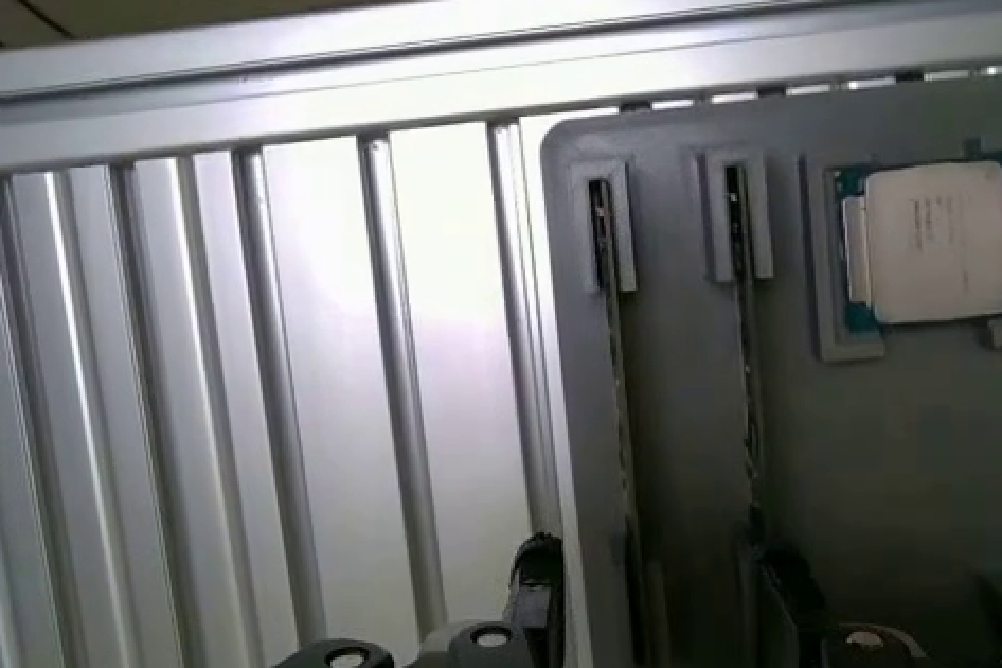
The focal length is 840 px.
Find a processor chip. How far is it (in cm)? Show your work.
Location: (937, 240)
Endpoints: (931, 164), (944, 321)
Span in the image = √((944 - 931)² + (321 - 164)²) = 158 px
Actual span ≈ 4.2 cm
Distance = focal length × actual span / span in the image = 840 × 4.2 / 158 = 22.3 cm
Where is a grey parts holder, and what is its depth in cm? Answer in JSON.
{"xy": [916, 471], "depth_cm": 24.1}
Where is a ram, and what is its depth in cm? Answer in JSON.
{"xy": [613, 410], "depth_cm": 24.0}
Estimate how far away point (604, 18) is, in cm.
24.3
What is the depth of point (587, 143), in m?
0.236
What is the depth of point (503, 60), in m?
0.247
